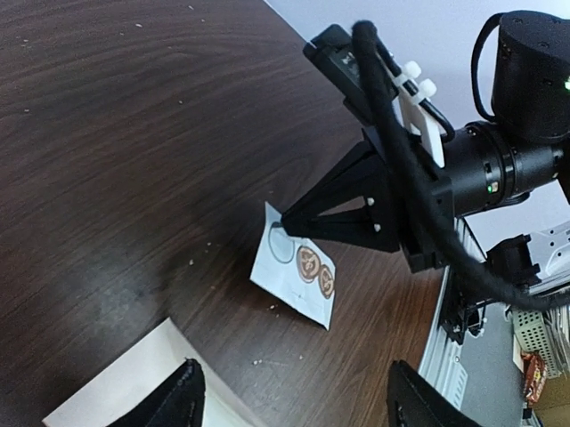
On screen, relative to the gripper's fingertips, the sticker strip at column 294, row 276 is higher.
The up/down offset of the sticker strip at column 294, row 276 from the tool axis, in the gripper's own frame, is 1.8 in down.
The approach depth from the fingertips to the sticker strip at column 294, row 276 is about 5.1 in.
